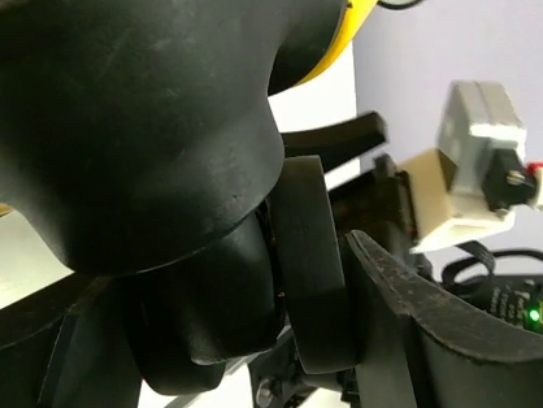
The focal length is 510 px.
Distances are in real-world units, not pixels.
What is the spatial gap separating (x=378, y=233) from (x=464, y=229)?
1.54 inches

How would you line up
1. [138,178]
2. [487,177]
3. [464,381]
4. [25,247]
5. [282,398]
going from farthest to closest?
[282,398], [25,247], [487,177], [138,178], [464,381]

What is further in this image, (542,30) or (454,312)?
(542,30)

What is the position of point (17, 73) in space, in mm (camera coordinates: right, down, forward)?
(-32, -17, 62)

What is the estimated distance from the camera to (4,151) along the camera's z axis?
2.79 inches

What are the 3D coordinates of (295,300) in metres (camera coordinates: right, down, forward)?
(0.005, 0.021, 0.111)

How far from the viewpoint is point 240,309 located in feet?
0.349

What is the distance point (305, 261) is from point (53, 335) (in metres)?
0.054

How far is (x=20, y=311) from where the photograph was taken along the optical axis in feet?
0.284

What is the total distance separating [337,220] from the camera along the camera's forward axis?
0.845ft

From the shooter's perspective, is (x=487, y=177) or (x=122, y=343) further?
(x=487, y=177)

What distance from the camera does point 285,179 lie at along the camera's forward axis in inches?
4.63

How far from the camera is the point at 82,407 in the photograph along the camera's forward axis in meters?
0.088

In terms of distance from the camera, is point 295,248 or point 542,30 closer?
point 295,248

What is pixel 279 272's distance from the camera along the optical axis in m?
0.112

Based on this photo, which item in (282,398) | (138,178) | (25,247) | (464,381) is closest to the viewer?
(464,381)

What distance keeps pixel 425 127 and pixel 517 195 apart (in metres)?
0.584

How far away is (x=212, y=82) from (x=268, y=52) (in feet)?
0.047

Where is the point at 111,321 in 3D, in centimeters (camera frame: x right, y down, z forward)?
(-3.3, 2.4, 10.3)

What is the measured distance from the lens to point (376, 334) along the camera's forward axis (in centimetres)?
10.2

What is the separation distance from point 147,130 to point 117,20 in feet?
0.056

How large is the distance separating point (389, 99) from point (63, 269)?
592mm

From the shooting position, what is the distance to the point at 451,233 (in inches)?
9.00
